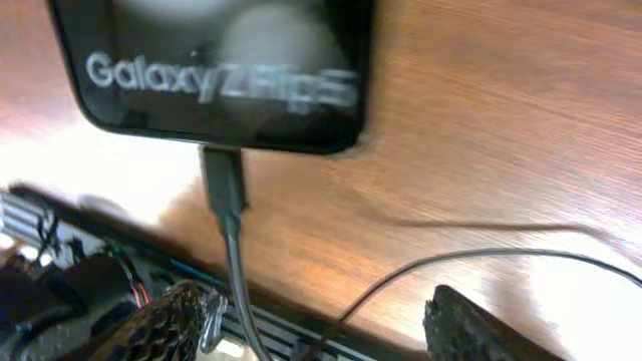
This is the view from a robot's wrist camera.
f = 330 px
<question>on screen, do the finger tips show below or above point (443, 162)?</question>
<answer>below</answer>
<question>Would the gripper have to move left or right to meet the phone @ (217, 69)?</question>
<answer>left</answer>
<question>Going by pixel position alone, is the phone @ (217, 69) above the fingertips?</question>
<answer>yes</answer>
